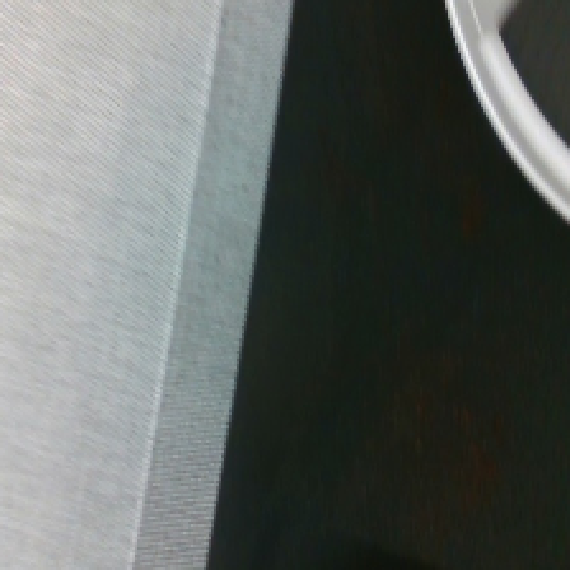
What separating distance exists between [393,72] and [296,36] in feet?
0.199

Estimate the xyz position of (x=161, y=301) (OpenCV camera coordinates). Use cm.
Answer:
(-7.9, 0.6, 37.3)

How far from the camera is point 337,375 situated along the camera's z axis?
374mm

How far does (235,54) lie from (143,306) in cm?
11.5

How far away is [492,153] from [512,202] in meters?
0.023

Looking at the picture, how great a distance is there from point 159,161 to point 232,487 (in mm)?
137

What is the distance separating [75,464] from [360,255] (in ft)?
0.614

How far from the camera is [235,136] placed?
1.241 ft

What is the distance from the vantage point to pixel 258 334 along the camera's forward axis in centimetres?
37.4

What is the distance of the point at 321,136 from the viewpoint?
0.379m

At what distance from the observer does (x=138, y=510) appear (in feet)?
1.210

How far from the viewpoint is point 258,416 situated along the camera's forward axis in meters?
0.372

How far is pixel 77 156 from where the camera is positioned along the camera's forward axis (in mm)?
375

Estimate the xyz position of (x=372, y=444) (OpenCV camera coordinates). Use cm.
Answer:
(4.7, 6.3, 37.3)

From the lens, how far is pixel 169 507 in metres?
0.369

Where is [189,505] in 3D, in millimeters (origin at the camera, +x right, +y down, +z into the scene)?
(-62, 86, 369)

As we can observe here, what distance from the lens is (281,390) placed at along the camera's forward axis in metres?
0.373

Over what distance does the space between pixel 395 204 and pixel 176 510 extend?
0.178 m
